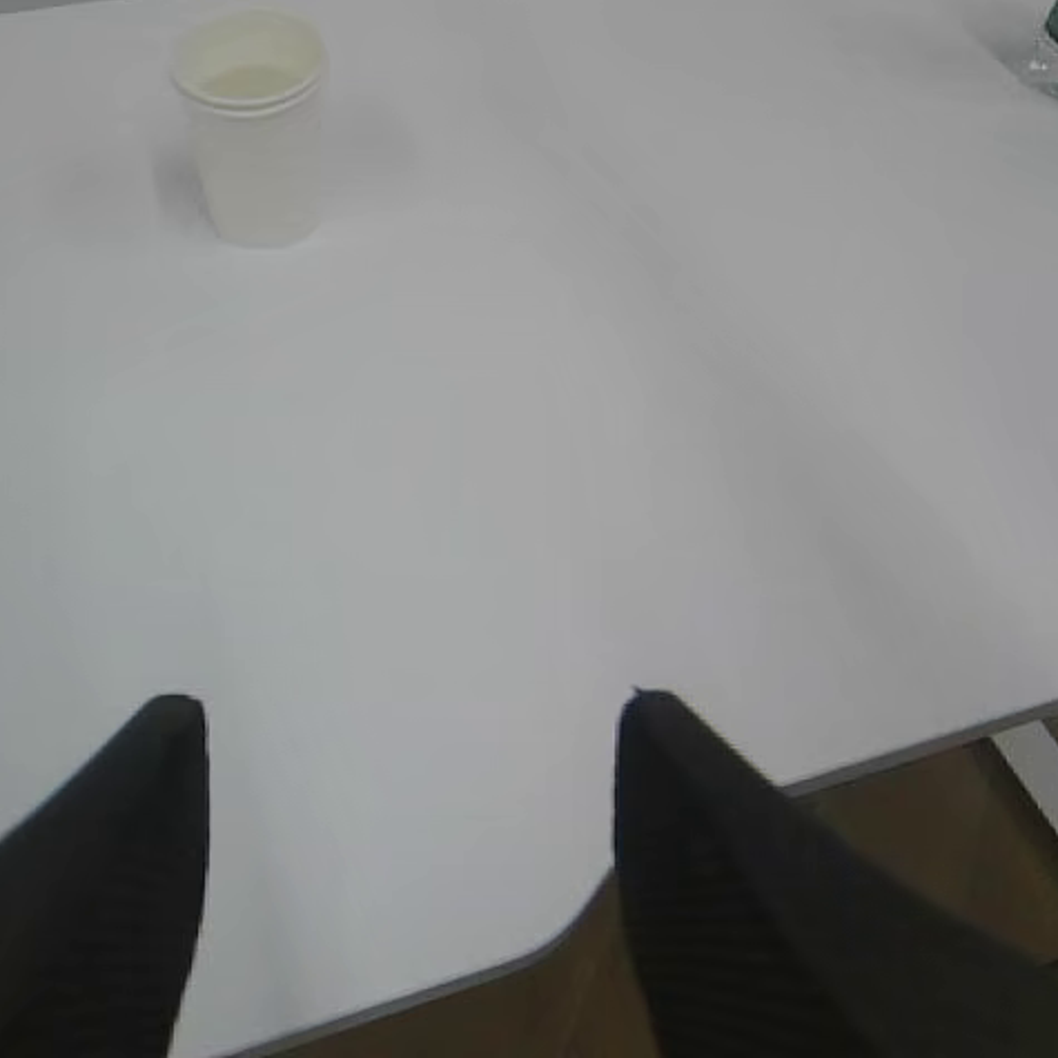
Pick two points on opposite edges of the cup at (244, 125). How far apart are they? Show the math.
Real size ~ 5.8 cm
Edges: (188, 122), (319, 131)
Size in pixels = sqrt((319 - 188)**2 + (131 - 122)**2) = 131 px
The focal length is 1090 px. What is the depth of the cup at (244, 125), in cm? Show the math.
Distance from the camera = focal length * real size / size in pixels = 1090 * 5.8 / 131 = 48.3 cm
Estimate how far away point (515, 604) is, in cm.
41.2
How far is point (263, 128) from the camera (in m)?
0.473
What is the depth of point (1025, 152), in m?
0.580
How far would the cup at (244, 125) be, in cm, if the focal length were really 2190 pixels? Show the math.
Distance from the camera = focal length * real size / size in pixels = 2190 * 5.8 / 131 = 97.0 cm
